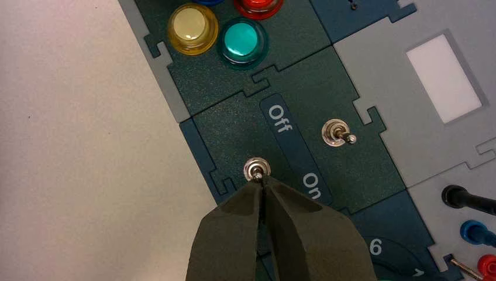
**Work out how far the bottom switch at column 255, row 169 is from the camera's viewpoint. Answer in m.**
Close to 0.157 m.

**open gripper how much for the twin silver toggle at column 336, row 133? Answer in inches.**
Probably around 0.6 in.

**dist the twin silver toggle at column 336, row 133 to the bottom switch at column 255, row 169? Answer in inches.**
approx 2.1 in

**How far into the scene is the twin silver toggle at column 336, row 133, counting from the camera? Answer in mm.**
Depth: 148 mm.

